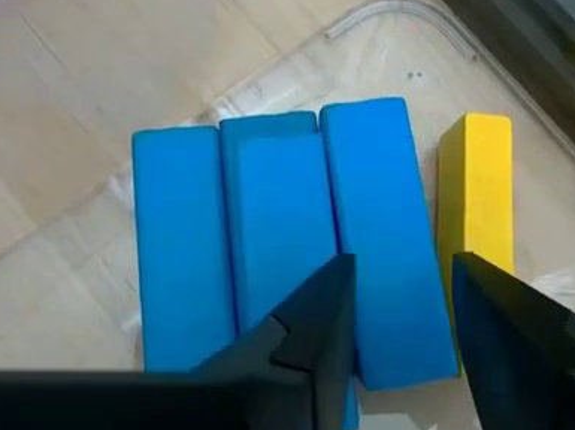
Q1. In standard pixel coordinates, does the blue block at (384, 220) have a larger x-coordinate than the yellow block at (474, 203)?
A: no
B: yes
A1. A

Q2. If this photo were cropped to just its left half, would most of the yellow block at (474, 203) survive the crop?
A: yes
B: no
A2. B

Q3. Would you be wrong to say the blue block at (384, 220) is in neither the centre nor the left of the picture?
A: no
B: yes
A3. A

